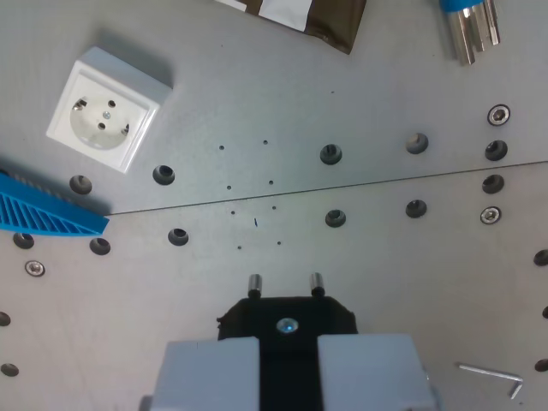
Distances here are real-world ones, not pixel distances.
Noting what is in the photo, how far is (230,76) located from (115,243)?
0.18m

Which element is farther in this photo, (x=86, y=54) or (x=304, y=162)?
(x=304, y=162)

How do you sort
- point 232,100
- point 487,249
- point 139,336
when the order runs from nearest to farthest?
point 232,100
point 487,249
point 139,336

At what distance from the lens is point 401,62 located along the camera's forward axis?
397mm

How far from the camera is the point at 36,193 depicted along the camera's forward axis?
42.1 centimetres

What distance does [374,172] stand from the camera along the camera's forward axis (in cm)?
43.6

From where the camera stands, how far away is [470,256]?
476mm

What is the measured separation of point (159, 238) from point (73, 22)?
0.596ft

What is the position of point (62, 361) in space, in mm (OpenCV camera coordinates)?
(-211, 149, 522)

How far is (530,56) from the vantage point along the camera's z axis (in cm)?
39.8

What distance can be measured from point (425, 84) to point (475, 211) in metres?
0.12

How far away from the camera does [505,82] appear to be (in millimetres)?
406

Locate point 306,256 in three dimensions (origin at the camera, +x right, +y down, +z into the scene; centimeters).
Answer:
(2.5, 4.1, 47.2)

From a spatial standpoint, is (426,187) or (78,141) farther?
(426,187)

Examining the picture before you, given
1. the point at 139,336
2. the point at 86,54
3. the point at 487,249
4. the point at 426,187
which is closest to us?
the point at 86,54

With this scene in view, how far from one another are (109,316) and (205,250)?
11.7 centimetres

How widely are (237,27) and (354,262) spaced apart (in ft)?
0.73

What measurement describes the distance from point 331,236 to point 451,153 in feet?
0.39

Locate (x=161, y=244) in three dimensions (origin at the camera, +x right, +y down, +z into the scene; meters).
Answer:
(-0.102, 0.030, 0.463)

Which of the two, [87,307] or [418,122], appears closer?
[418,122]

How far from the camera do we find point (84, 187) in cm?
43.9

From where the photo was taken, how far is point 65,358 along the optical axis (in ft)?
1.71

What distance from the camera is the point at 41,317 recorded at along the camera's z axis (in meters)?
0.50
